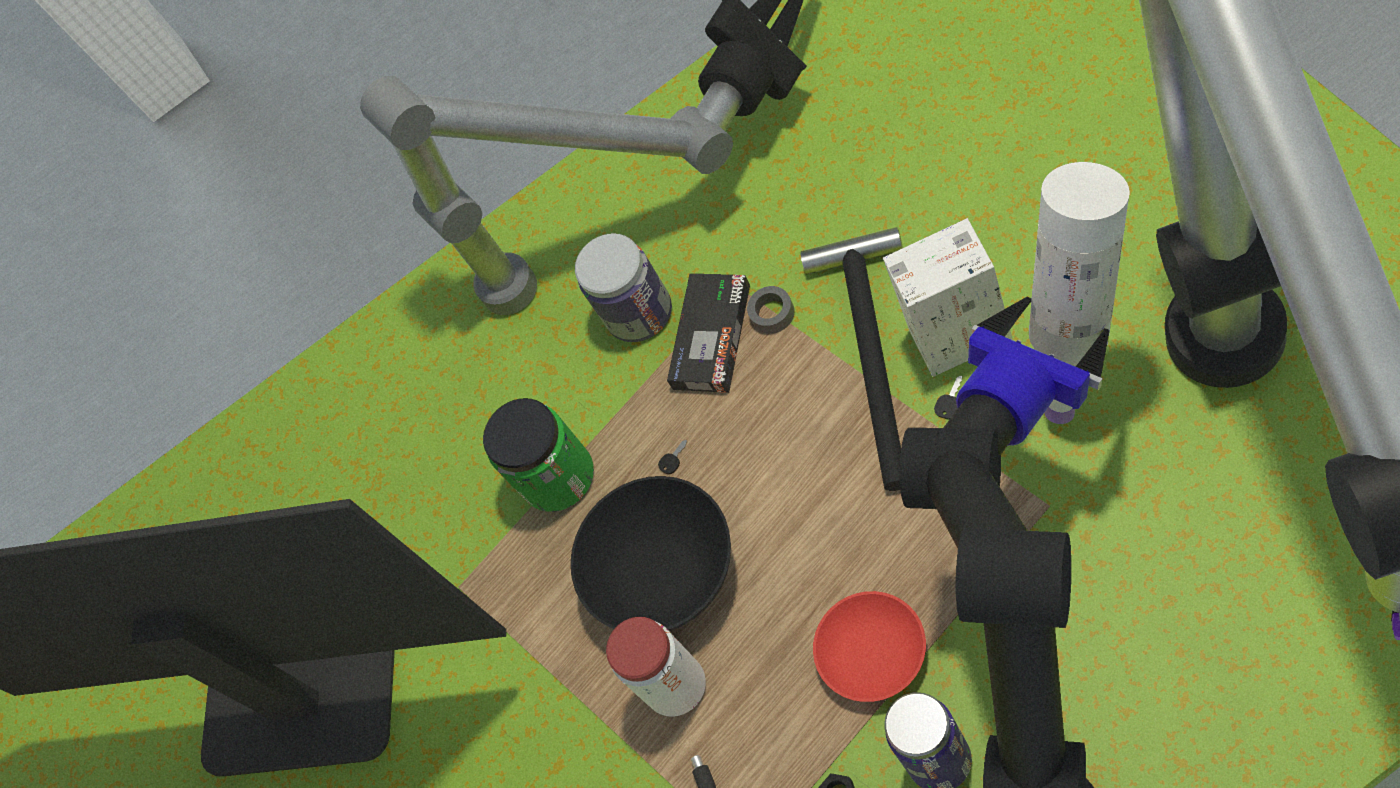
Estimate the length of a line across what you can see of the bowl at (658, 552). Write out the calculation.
Real span ≈ 16.4 cm
Edges: (572, 550), (729, 555)
Span in the image = √((729 − 572)² + (555 − 550)²) = 157 px
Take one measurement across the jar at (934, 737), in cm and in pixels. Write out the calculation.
Real span ≈ 6.0 cm
Edges: (900, 760), (956, 723)
Span in the image = √((956 − 900)² + (760 − 723)²) = 67 px
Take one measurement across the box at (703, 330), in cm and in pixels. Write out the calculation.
Real span ≈ 7.1 cm
Edges: (678, 326), (739, 338)
Span in the image = √((739 − 678)² + (338 − 326)²) = 62 px
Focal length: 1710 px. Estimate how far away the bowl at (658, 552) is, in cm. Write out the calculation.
Depth = focal length × real span / span in the image = 1710 × 16.4 / 157 = 178.6 cm
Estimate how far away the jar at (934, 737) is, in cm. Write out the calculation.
Depth = focal length × real span / span in the image = 1710 × 6.0 / 67 = 153.1 cm
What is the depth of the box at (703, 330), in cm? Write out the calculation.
Depth = focal length × real span / span in the image = 1710 × 7.1 / 62 = 195.8 cm
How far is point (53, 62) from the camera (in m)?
3.752
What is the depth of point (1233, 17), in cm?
122.4
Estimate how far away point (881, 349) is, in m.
1.822
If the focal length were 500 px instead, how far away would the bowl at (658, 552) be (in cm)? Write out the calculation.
Depth = focal length × real span / span in the image = 500 × 16.4 / 157 = 52.2 cm
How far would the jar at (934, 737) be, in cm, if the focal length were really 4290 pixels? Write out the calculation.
Depth = focal length × real span / span in the image = 4290 × 6.0 / 67 = 384.2 cm
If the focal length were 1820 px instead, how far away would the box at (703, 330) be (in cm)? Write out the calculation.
Depth = focal length × real span / span in the image = 1820 × 7.1 / 62 = 208.4 cm
